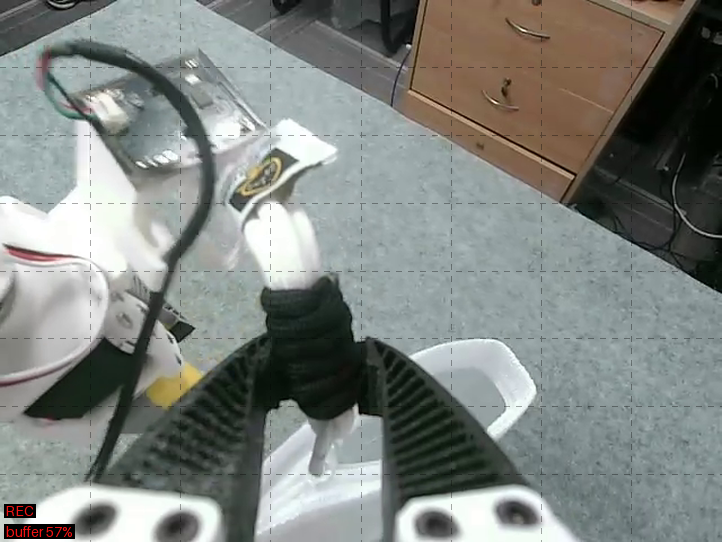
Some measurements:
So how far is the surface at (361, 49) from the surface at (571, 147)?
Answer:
825 millimeters.
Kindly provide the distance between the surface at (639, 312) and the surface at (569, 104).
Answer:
751 millimeters.
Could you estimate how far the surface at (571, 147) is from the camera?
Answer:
1125 millimeters.
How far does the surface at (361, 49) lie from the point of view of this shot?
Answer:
1659 millimeters.
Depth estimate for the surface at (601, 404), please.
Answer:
402 millimeters.
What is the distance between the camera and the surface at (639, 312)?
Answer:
446 millimeters.
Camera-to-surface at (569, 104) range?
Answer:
1066 millimeters.
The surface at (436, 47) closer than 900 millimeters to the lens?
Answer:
No.
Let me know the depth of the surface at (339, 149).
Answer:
533 millimeters.
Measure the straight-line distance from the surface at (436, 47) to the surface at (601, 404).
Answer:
995 millimeters.
